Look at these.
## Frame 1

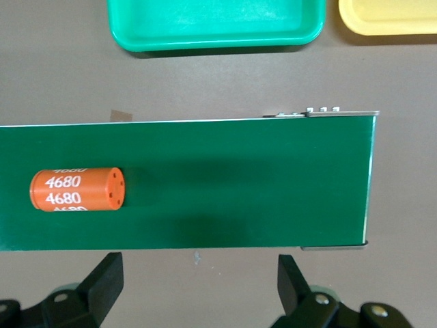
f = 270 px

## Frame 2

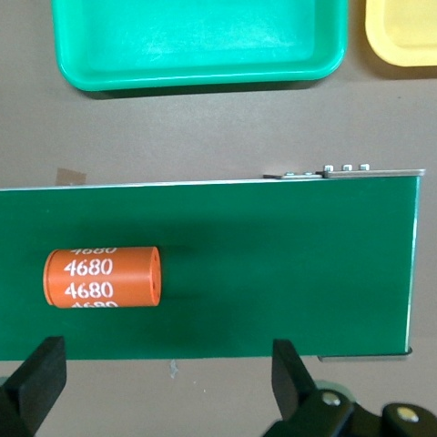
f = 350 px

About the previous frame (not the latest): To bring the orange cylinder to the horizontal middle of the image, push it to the right.
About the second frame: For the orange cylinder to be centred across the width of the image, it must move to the right.
